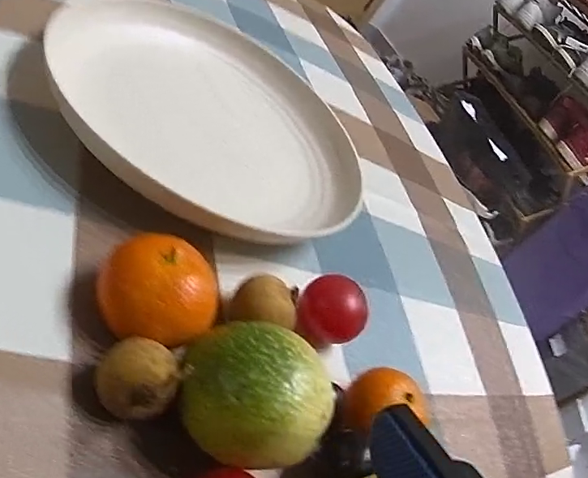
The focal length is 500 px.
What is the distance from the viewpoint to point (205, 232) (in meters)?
0.231

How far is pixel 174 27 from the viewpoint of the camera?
312mm

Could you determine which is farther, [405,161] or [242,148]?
[405,161]

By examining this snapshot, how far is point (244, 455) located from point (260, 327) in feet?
0.133

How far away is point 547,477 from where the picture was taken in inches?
12.15

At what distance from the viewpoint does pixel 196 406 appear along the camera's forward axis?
0.143 m

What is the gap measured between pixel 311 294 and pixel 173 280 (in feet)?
0.263

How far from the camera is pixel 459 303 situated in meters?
0.354

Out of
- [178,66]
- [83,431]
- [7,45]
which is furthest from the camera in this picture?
[178,66]

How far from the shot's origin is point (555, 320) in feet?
4.515

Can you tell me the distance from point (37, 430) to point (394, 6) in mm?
2860

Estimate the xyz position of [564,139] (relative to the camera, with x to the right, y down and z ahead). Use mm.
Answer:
(882, -311, 1402)

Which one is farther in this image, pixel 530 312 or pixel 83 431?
pixel 530 312

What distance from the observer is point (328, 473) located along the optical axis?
0.581 ft

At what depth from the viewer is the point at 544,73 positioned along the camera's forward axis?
63.33 inches

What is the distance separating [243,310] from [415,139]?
0.382m

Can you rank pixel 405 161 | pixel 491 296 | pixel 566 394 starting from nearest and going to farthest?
1. pixel 491 296
2. pixel 405 161
3. pixel 566 394

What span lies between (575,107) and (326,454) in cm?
159.0

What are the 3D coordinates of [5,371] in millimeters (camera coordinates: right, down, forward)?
(-89, 42, 134)

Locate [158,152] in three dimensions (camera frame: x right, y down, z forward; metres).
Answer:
(-0.066, -0.043, 0.240)

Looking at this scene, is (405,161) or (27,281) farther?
(405,161)

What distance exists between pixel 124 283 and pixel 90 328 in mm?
26

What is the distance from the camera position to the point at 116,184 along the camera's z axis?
0.214 metres
